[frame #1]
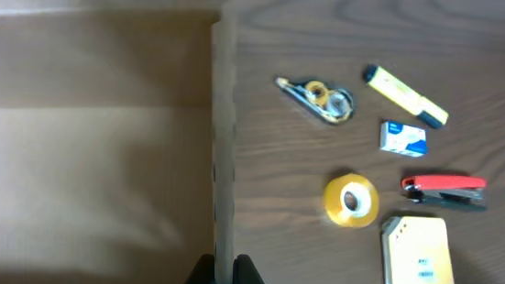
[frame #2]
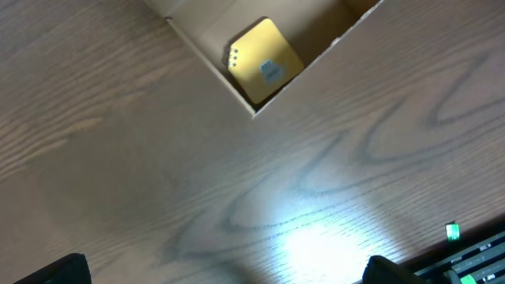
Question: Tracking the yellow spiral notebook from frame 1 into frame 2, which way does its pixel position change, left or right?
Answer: Left

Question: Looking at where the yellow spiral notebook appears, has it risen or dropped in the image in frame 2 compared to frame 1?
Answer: Risen

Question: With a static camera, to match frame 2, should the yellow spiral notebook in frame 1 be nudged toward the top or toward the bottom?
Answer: Toward the top

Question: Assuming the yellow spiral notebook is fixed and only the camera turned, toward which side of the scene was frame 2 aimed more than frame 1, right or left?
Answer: Right

